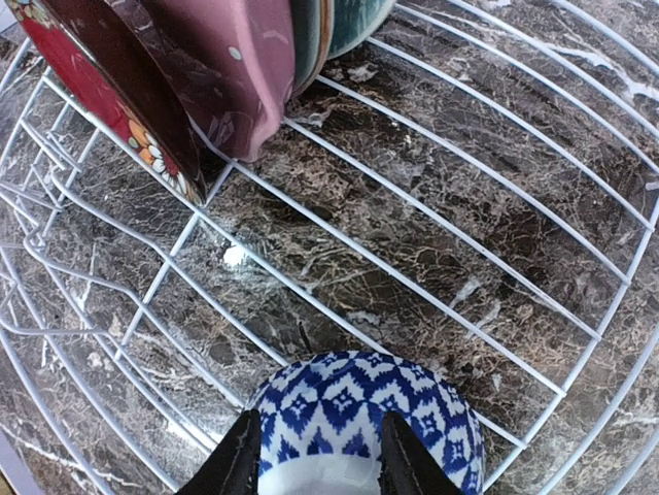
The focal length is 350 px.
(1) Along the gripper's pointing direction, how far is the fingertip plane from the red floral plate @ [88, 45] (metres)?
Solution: 0.018 m.
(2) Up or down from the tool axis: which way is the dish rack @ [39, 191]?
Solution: Up.
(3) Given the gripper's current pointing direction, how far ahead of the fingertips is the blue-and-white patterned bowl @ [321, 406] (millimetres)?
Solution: 14 mm.
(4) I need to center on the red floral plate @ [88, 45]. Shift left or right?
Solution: Left.
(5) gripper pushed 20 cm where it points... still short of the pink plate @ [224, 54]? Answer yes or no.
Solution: No.
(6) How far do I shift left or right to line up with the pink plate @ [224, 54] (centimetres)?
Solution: Left 3.6 cm.
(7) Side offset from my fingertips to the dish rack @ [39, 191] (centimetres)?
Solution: Left 24.8 cm.
